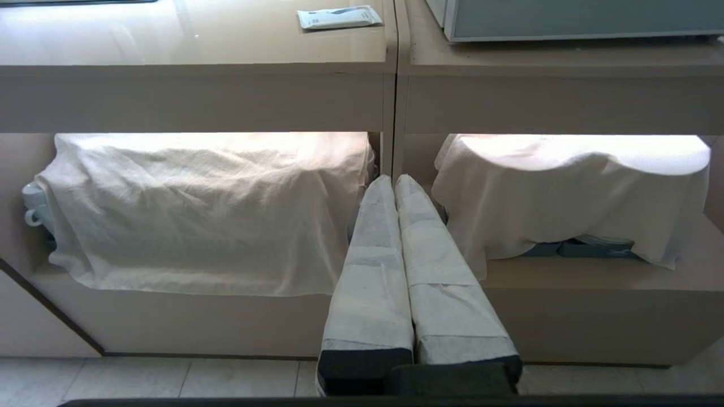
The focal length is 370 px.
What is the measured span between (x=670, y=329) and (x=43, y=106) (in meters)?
1.355

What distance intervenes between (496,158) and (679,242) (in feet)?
1.481

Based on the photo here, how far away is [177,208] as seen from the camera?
2.605 feet

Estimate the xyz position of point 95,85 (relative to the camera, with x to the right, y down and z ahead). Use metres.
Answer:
(-0.358, -0.167, 0.488)

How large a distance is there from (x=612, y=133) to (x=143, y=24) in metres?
0.736

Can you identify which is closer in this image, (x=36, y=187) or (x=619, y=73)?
(x=619, y=73)

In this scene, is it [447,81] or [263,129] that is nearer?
[447,81]

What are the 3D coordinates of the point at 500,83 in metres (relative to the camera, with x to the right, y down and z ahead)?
(0.179, -0.163, 0.475)

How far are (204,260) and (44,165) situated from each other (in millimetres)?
437

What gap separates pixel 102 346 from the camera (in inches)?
42.14

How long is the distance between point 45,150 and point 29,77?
18.76 inches

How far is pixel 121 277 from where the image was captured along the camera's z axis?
830mm

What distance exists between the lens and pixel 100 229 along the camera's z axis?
0.820 meters

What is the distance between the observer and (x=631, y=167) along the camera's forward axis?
0.695 meters

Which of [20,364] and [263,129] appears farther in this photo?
[20,364]

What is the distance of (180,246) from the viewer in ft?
2.719

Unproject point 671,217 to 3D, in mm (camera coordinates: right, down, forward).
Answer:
(610, 16, 717)

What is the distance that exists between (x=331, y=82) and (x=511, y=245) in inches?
21.87

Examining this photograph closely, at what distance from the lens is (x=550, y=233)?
0.797 metres

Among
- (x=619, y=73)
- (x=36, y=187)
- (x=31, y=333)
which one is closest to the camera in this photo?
(x=619, y=73)

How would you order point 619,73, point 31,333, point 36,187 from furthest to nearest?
point 31,333, point 36,187, point 619,73

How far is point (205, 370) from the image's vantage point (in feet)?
3.556

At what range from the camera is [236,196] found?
2.544ft
